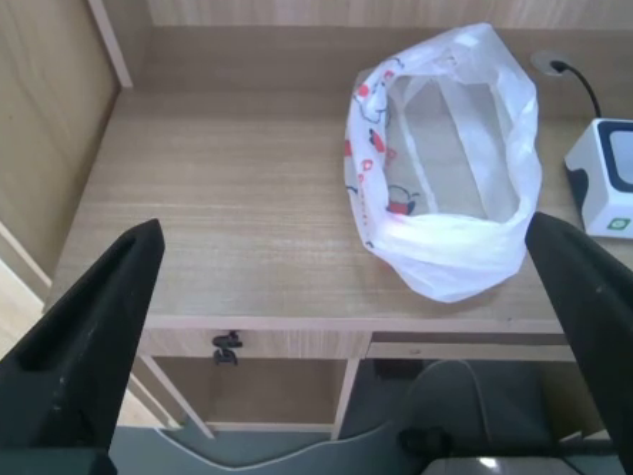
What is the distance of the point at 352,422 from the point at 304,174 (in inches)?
27.74

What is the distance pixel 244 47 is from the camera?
2.168ft

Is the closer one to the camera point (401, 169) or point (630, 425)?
point (630, 425)

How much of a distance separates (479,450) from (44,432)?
110.4cm

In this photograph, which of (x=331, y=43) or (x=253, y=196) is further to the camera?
(x=331, y=43)

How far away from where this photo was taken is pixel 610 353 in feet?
0.314

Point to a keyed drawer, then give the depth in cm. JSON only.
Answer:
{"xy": [224, 348], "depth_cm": 47.5}

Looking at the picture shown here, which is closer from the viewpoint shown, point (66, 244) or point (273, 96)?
point (66, 244)

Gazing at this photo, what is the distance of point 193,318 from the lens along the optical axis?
42.5 centimetres

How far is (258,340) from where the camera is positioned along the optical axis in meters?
0.491

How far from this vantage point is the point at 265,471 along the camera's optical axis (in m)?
0.977

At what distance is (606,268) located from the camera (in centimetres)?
10.5

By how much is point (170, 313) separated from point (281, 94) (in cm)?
31.9

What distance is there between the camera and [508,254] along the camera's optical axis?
40.8 centimetres

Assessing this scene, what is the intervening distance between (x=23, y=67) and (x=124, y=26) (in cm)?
18.3

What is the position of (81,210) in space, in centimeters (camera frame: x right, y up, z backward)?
(-24.5, 2.8, -48.6)

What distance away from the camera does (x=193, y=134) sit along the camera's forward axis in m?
0.558

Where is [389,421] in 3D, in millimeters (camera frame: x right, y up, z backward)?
(158, -406, -1042)

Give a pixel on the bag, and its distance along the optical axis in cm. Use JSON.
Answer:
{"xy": [449, 144], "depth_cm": 55.5}
